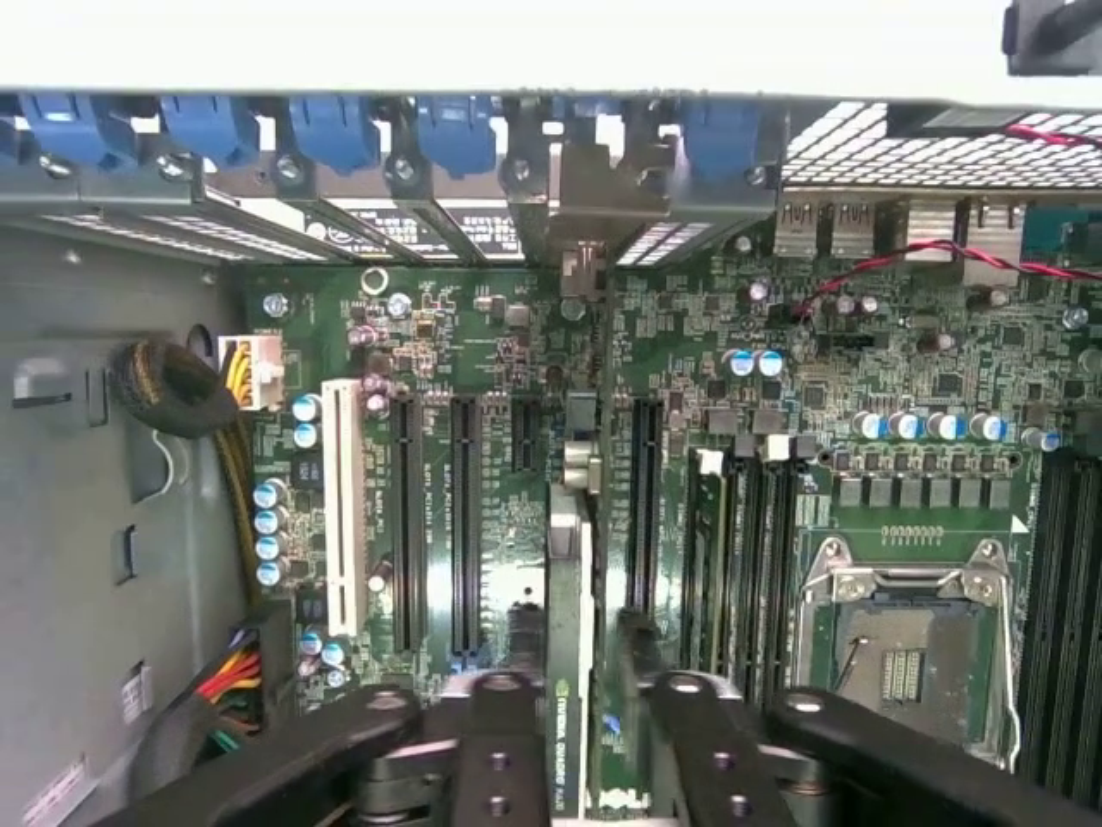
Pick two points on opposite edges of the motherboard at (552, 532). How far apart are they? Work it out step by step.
Physical size ≈ 27.2 cm
Edge pixels: (262, 556), (1042, 494)
Size in the image = √((1042 − 262)² + (556 − 494)²) = 782 px
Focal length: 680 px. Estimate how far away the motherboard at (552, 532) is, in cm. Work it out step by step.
Depth = focal length × physical size / size in the image = 680 × 27.2 / 782 = 23.7 cm
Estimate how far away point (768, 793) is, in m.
0.08
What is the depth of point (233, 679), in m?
0.21
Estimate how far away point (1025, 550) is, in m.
0.24
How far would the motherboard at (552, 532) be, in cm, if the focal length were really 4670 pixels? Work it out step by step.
Depth = focal length × physical size / size in the image = 4670 × 27.2 / 782 = 162.4 cm
